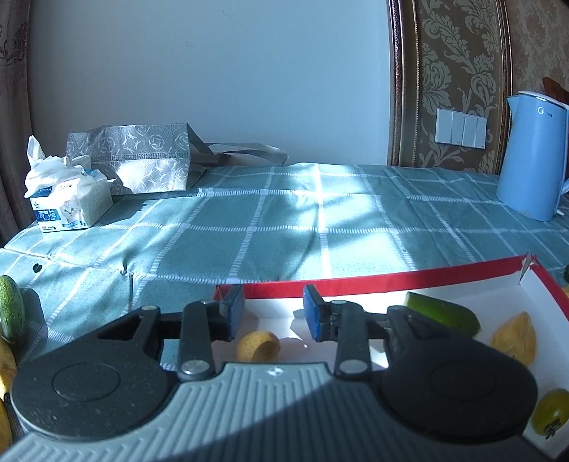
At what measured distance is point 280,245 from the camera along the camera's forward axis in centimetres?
30.3

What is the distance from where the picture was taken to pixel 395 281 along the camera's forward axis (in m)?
0.20

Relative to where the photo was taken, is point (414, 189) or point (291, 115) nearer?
point (414, 189)

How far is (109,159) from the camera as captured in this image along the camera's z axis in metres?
0.42

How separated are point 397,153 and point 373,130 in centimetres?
8.2

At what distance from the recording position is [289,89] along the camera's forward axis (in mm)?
598

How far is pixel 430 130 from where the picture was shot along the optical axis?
0.58 m

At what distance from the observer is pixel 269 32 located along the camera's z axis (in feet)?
1.76

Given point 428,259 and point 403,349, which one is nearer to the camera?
point 403,349

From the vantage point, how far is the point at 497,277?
207 millimetres

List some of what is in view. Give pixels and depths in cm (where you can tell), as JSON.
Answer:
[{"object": "banana", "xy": [3, 356]}, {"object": "green tomato", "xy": [551, 414]}, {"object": "patterned bag", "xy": [139, 161], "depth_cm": 42.2}, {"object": "yellow chunk", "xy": [515, 342]}, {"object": "tissue box", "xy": [70, 204], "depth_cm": 31.8}, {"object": "small yellow fruit", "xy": [258, 347], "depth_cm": 14.0}]

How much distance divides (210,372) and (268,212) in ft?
1.05

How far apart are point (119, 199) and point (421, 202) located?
53.9 centimetres

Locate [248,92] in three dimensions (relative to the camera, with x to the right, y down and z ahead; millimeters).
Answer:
(-89, -352, 618)

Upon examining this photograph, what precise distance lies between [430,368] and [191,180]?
46.7 centimetres

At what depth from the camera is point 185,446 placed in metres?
0.04

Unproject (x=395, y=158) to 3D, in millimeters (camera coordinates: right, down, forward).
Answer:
(275, -177, 611)

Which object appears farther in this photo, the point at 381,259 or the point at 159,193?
the point at 159,193
